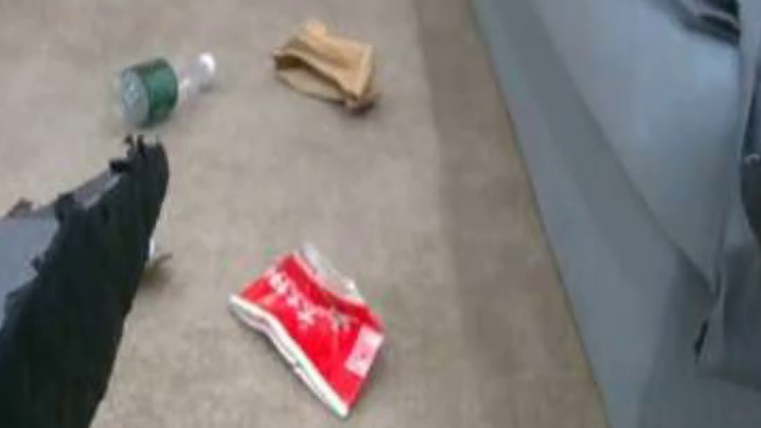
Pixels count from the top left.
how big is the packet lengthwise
154mm

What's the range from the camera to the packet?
686mm

